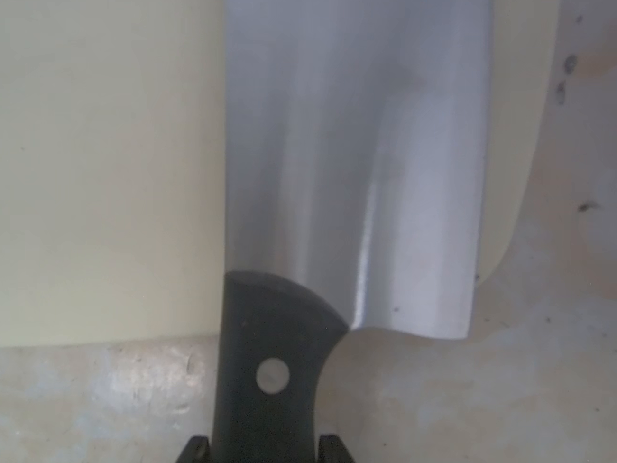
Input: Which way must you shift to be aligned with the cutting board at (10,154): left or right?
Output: Left
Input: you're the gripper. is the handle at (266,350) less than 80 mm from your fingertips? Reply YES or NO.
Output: YES
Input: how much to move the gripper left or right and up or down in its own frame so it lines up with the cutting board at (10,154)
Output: Left: 75 mm, up: 69 mm
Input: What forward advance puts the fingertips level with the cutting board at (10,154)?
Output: 33 mm
